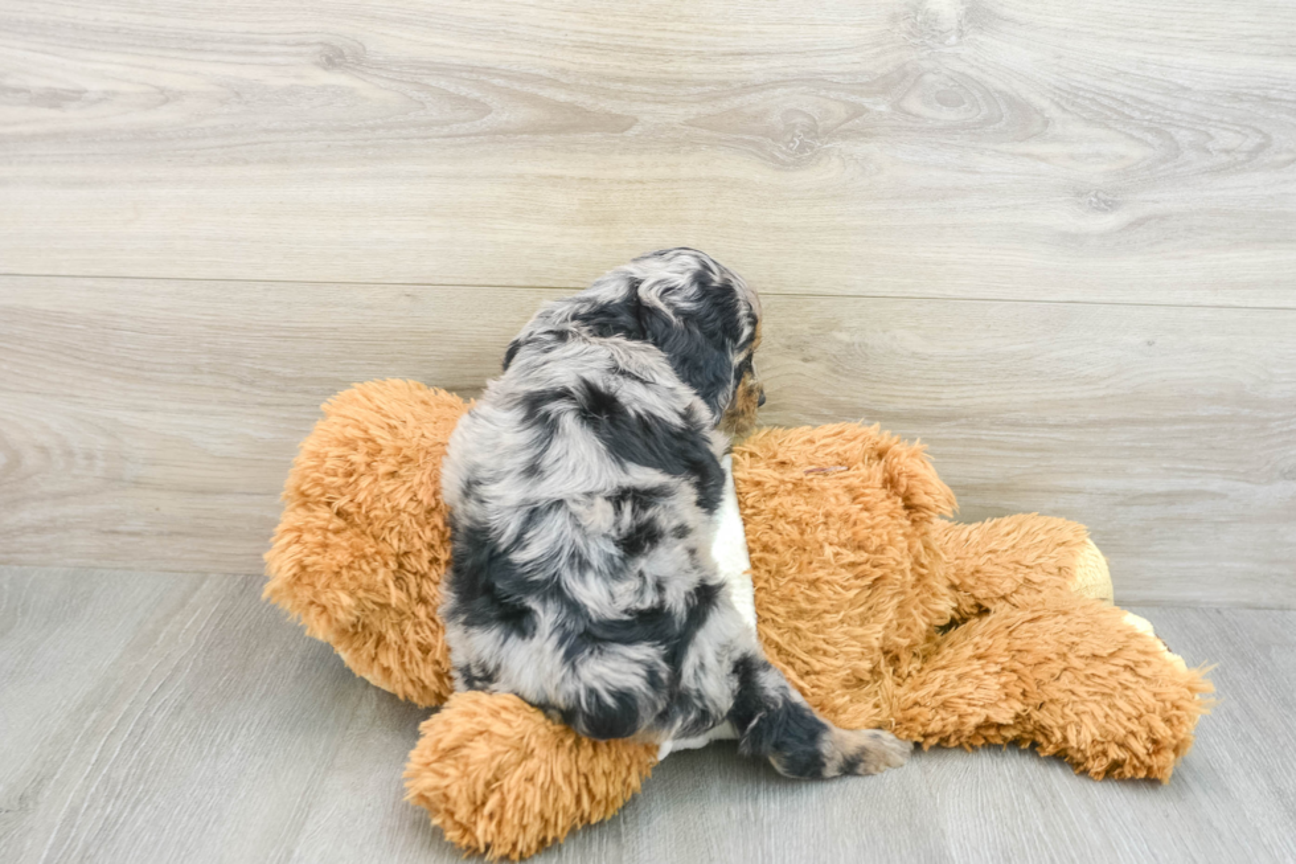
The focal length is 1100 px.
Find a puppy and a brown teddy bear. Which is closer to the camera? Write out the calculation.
Puppy: at (624, 523), depth ≈ 52.7 cm
Brown teddy bear: at (808, 593), depth ≈ 58.8 cm
Compare the depths: 52.7 < 58.8
Answer: puppy
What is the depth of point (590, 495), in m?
0.53
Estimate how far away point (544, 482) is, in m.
0.53
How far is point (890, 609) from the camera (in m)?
0.60
